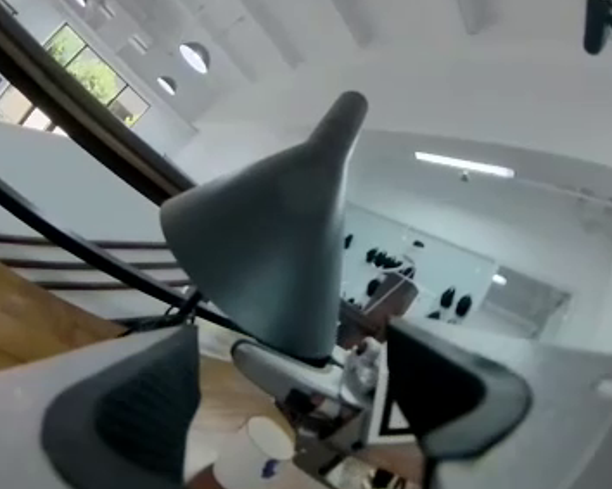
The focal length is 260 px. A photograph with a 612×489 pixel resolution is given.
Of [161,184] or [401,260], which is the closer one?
[161,184]

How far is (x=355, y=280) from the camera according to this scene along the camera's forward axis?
13.893ft

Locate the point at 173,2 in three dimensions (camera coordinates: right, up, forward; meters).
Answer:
(-2.697, 4.872, 3.535)

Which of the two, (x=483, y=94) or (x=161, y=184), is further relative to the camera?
(x=483, y=94)

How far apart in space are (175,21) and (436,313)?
7.52 metres

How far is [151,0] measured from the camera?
3599 mm

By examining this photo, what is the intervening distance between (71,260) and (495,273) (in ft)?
14.93

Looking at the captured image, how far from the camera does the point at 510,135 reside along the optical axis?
1313 millimetres

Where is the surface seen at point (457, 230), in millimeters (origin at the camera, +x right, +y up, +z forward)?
(2215, 147, 3590)

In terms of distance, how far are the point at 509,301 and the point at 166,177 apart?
4634 millimetres

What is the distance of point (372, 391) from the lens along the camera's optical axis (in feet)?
0.69

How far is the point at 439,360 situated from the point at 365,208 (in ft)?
15.44

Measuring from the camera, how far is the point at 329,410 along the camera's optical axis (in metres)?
0.21

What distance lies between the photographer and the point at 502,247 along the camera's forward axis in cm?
316.9

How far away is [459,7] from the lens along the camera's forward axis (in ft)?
6.03

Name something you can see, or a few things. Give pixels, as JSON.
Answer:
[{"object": "paper cup", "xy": [242, 458]}]

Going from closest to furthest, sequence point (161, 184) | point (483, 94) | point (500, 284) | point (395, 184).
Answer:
point (161, 184), point (483, 94), point (500, 284), point (395, 184)

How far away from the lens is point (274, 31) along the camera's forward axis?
358.1 cm
